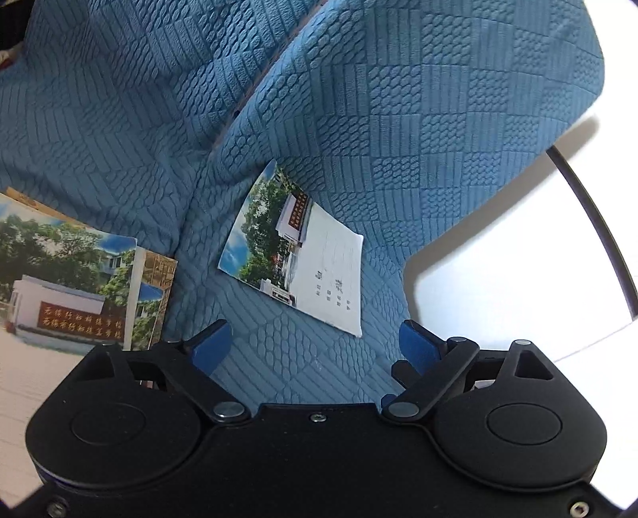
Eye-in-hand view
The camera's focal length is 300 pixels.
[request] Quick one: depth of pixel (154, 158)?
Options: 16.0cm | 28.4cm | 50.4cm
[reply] 28.4cm
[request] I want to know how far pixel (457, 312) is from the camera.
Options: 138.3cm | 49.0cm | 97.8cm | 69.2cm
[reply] 49.0cm
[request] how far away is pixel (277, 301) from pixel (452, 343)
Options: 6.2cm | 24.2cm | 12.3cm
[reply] 24.2cm
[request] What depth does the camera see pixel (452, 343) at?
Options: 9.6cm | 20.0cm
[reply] 9.6cm
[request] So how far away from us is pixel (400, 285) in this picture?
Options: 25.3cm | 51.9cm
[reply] 51.9cm
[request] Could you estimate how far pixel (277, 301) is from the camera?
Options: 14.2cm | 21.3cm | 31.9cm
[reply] 31.9cm
